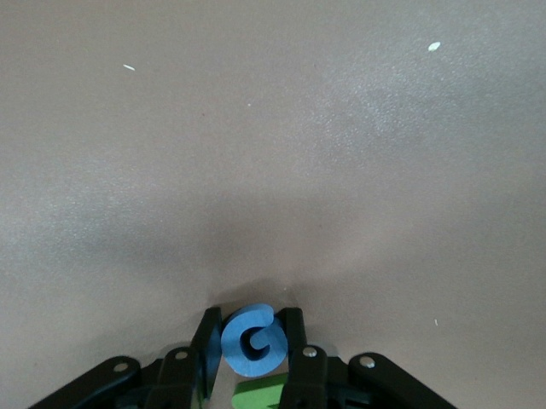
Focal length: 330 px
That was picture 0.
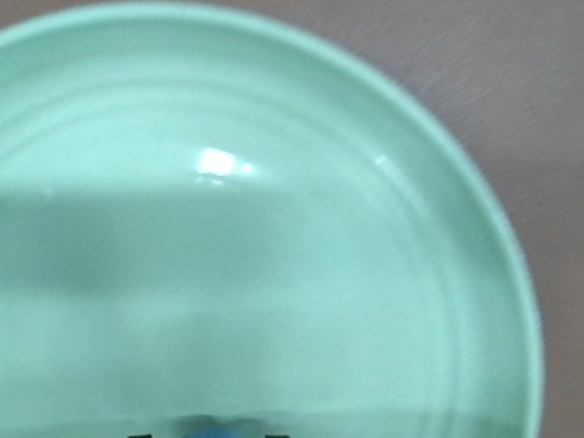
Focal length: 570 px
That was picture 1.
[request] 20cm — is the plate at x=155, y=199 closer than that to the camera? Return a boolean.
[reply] true
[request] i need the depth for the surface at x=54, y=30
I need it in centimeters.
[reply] The surface at x=54, y=30 sits 13.0cm from the camera.
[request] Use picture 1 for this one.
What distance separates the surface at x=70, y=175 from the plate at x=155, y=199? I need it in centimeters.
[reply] Between the surface at x=70, y=175 and the plate at x=155, y=199, the distance is 2.4cm.
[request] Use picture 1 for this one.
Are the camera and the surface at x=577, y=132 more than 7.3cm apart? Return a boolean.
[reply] true
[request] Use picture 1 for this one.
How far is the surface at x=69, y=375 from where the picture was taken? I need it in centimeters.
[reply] From the look of it, the surface at x=69, y=375 is 15.9cm from the camera.
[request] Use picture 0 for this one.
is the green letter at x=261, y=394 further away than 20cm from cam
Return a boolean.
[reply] false
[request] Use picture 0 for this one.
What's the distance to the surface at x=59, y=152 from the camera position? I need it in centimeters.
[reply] Measured from the camera, the surface at x=59, y=152 is 15.1cm away.
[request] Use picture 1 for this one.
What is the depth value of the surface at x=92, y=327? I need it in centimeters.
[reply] The surface at x=92, y=327 has a depth from the camera of 15.8cm.
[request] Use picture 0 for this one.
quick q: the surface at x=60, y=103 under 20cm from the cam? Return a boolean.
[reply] true
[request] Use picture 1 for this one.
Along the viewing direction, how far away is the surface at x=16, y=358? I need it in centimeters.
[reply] Measured from the camera, the surface at x=16, y=358 is 15.7cm away.
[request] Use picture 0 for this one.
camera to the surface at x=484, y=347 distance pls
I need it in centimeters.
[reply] The image puts the surface at x=484, y=347 at a depth of 15.6cm.
